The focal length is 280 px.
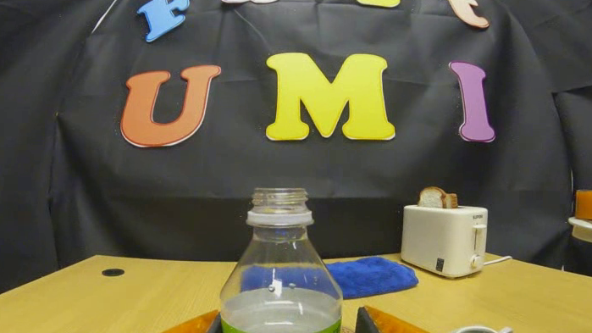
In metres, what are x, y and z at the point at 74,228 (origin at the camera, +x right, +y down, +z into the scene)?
(-0.671, 0.183, 0.598)

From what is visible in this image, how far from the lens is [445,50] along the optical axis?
0.774m

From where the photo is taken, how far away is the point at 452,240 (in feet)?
1.450

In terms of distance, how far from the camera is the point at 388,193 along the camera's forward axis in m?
0.661

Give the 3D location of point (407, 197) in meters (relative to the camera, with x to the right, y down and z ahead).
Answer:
(0.296, 0.087, 0.668)

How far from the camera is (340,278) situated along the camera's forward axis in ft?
1.399

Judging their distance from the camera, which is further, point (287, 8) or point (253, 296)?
point (287, 8)

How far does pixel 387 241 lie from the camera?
663 mm

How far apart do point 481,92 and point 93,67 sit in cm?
130.1

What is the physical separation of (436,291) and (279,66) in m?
0.706

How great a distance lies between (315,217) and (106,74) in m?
0.833

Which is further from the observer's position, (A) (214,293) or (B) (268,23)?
(B) (268,23)

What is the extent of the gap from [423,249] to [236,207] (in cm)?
44.7

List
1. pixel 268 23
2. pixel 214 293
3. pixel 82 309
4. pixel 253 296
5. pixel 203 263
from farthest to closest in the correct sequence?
pixel 268 23 > pixel 203 263 > pixel 214 293 > pixel 82 309 > pixel 253 296

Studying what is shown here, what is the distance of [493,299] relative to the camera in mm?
298

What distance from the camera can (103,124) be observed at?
0.656m

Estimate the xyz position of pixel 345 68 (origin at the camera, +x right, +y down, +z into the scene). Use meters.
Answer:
(0.140, -0.318, 0.712)

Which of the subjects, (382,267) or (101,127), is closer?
(382,267)

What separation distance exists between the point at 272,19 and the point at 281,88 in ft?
1.007

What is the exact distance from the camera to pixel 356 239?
0.649 meters

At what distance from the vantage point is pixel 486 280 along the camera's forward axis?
1.303 feet

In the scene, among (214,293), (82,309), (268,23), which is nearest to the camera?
(82,309)

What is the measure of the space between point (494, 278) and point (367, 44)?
0.778 metres
